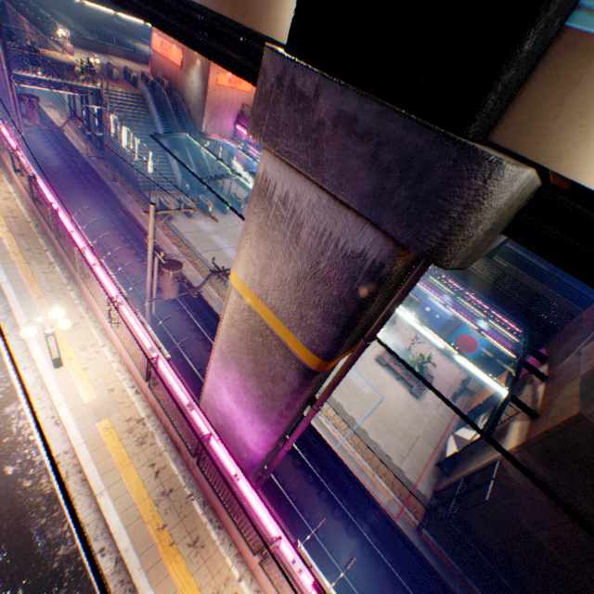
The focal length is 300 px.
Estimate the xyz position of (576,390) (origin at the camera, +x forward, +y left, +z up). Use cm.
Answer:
(1237, -1165, -388)

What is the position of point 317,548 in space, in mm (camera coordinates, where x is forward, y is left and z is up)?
(13930, -979, -11818)

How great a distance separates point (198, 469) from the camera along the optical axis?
25.0ft

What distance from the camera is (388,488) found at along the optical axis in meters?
15.9

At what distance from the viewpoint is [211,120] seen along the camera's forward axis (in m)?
33.4

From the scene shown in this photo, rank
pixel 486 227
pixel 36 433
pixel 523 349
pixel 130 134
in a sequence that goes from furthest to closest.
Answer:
1. pixel 130 134
2. pixel 523 349
3. pixel 36 433
4. pixel 486 227

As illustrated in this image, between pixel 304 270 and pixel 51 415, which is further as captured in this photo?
pixel 51 415

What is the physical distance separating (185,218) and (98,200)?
782cm

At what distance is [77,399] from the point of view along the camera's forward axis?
8.51 metres

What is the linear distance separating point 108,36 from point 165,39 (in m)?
25.7

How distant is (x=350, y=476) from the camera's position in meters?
16.2

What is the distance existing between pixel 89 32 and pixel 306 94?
6447 cm

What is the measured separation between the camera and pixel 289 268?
18.5 feet

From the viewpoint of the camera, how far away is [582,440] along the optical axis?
1127cm

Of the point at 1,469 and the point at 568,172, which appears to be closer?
the point at 568,172

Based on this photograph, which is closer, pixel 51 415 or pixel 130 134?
pixel 51 415

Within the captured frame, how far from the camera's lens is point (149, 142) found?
30781 millimetres

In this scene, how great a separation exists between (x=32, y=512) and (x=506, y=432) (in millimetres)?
18256

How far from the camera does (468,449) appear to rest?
16844mm

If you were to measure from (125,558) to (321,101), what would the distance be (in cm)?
974

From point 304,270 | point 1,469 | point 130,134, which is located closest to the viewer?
point 304,270

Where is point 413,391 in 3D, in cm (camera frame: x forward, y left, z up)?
(2131, -836, -676)

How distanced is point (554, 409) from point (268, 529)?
12.7 metres
